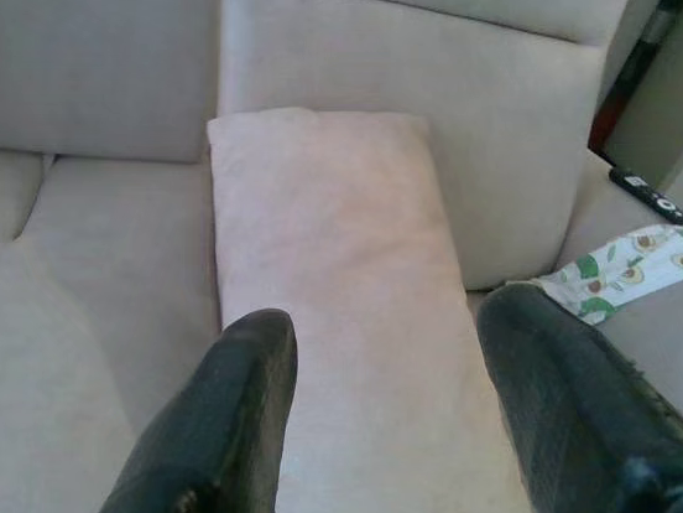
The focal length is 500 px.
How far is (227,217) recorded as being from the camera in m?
0.542

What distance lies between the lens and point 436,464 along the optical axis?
1.350 ft

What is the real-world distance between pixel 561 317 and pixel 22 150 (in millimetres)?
1059

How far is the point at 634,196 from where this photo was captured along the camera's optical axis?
878mm

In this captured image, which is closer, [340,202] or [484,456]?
[484,456]

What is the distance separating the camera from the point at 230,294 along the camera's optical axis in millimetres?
502

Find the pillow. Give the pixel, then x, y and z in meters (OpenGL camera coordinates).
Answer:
[332,232], at (-0.009, 0.023, -0.509)

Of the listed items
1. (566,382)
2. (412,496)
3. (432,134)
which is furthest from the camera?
(432,134)

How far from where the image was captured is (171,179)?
3.082ft

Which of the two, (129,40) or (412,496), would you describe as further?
(129,40)

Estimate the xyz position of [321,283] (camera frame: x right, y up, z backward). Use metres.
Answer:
(-0.019, -0.027, -0.479)

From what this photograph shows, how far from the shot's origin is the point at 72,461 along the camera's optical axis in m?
0.482

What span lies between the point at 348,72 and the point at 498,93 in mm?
235

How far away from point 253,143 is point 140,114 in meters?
0.457

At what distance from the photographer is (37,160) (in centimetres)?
92.0

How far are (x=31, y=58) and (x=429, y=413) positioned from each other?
86.4 centimetres

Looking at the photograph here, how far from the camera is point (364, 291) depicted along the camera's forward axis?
1.574 ft

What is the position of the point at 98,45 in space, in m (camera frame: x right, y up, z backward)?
(-0.415, 0.360, -0.863)
